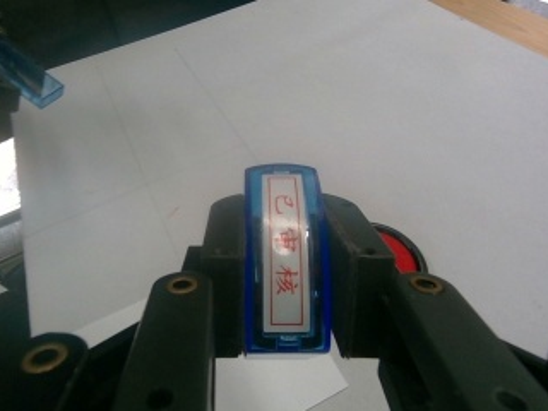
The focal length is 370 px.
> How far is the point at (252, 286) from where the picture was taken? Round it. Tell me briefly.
Depth: 9 cm.
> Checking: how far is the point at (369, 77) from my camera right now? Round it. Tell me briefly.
Roughly 38 cm.
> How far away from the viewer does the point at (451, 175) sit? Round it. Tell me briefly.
About 29 cm.
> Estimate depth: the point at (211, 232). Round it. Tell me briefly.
About 9 cm from the camera.
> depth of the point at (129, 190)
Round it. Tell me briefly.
The depth is 31 cm.
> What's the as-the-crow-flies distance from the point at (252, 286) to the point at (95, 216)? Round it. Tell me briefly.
Around 25 cm.
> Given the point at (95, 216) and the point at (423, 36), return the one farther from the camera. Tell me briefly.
The point at (423, 36) lies farther out.
